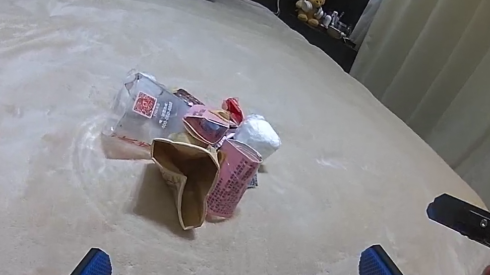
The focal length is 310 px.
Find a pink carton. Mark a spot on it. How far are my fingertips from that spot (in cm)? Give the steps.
Where the fingertips would meet: pixel (236, 247), depth ~ 13.1 cm
Pink carton: pixel (233, 183), depth ~ 26.2 cm
Ahead = object depth - fingertip depth = 26.2 - 13.1 = 13.1 cm
Right of the fingertips ~ -0.3 cm
Down from the fingertips ~ -2.1 cm
Straight-line distance = sqrt(ahead**2 + right**2 + down**2) = sqrt(13.1**2 + (-0.3)**2 + (-2.1)**2) = 13.3 cm
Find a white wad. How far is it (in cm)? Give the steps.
Location: (258, 138)
Edge pixels: (242, 123), (275, 152)
Span in the image = sqrt((275 - 242)**2 + (152 - 123)**2) = 44 px
True span ~ 4.9 cm
Distance from the camera = focal length * true span / span in the image = 310 * 4.9 / 44 = 34.5 cm
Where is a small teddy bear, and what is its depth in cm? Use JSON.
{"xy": [311, 7], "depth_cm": 194.6}
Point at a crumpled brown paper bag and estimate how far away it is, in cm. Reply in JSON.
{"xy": [188, 183], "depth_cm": 23.6}
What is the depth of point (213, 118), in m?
0.294
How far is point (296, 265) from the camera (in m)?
0.279
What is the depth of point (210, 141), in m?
0.279
